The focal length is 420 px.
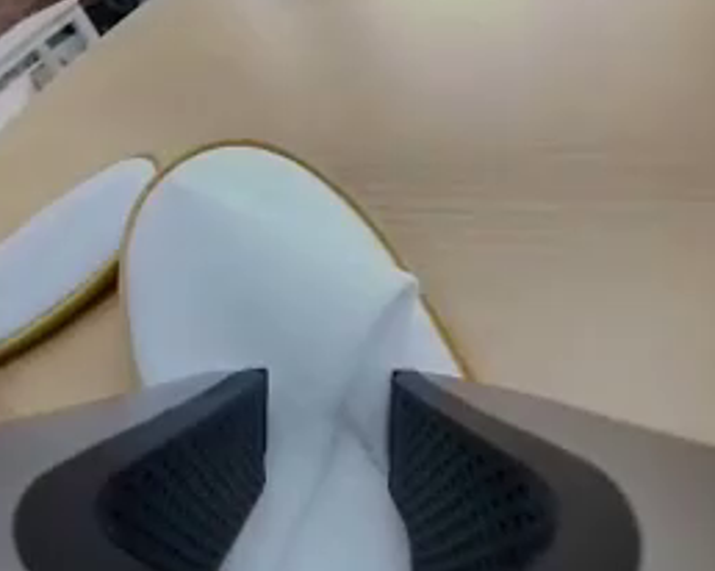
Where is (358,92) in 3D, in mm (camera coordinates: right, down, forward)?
(1, -104, 209)

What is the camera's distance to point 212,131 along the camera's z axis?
0.231 m

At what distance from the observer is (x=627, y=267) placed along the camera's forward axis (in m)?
0.116

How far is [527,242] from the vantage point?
132 millimetres

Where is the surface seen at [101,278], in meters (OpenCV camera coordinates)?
(-0.112, 0.002, 0.168)

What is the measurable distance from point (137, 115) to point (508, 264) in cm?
29.8

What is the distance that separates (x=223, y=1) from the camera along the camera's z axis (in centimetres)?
39.5

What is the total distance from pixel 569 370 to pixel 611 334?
1.6 cm

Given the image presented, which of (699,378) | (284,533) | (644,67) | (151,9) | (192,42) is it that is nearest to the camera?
(699,378)

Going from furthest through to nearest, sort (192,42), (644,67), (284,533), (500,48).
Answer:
(192,42) > (500,48) > (644,67) > (284,533)

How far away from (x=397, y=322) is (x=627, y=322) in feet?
0.212

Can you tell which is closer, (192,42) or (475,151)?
(475,151)

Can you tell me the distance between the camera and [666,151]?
13.0 centimetres

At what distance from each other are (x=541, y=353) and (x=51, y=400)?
19.0 centimetres

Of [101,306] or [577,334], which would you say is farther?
[101,306]

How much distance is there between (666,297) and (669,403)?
3.0cm

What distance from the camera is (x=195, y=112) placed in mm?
255

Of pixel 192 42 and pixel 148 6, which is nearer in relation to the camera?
pixel 192 42

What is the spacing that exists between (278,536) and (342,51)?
25.7cm

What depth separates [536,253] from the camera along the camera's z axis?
12.9 centimetres

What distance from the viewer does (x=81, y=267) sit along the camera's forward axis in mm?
171

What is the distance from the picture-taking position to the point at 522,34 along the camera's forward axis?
19.3cm

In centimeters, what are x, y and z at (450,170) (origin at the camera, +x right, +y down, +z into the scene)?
(3.8, -4.5, 16.0)
